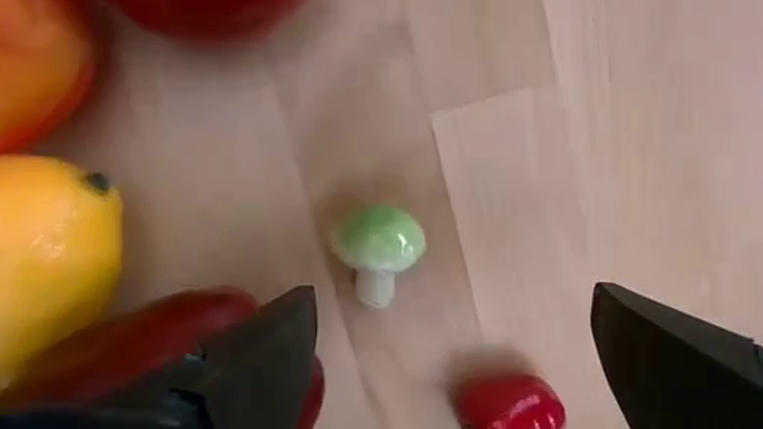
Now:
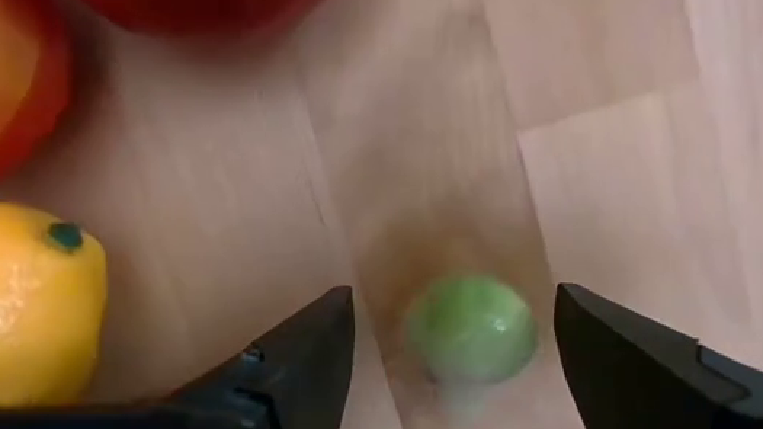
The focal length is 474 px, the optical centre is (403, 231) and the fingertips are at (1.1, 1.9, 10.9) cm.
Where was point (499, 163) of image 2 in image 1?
[417, 134]
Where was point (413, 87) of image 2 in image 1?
[355, 78]
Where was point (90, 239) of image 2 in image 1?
[113, 188]
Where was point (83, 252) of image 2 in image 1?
[107, 197]
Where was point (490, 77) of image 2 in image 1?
[412, 73]
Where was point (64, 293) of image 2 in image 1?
[96, 225]
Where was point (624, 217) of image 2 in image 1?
[504, 175]
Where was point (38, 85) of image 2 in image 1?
[81, 72]
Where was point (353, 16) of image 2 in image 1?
[311, 25]
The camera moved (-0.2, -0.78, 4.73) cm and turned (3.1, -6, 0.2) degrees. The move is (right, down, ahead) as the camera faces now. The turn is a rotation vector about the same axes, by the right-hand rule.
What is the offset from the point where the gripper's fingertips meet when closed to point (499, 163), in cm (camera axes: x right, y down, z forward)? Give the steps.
Match in image 1: (417, 134)
Lens distortion: small
With the camera's turn undone = (417, 134) rotated by (-3.1, 6, -0.2) degrees = (466, 160)
Parallax in x = 466 − 499 = -33 px
Pixels from centre = 466 − 403 = 63 px
Depth = (focal length × move right − pixels from centre × move ahead) / parallax = (474 × (-0.2) − 63 × 4.73) / (-33) = (-94.8 − 297.99) / (-33) = -392.79 / (-33) = 11.9 cm
Right of the camera = (x − centre x) × depth / focal length = (499 − 403) × 11.9 / 474 = 2.4 cm
Down from the camera = (y − centre y) × depth / focal length = (163 − 231) × 11.9 / 474 = -1.7 cm
Offset = (right, down, depth) − fingertips = (2.4, -1.7, 11.9) − (1.1, 1.9, 10.9) = (1.3, -3.6, 1.0) cm
Between the fingers? no
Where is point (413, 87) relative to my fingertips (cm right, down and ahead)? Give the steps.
Match in image 1: (355, 78)
Lens distortion: small, but the parallax is too slight for a reliable depth
Depth by eye ≈ 11.8 cm
Right of the camera = (x − centre x) × depth / focal length = (413 − 403) × 11.8 / 474 = 0.2 cm
Down from the camera = (y − centre y) × depth / focal length = (87 − 231) × 11.8 / 474 = -3.6 cm
Offset = (right, down, depth) − fingertips = (0.2, -3.6, 11.8) − (1.1, 1.9, 10.9) = (-0.9, -5.5, 0.9) cm
Between the fingers? no
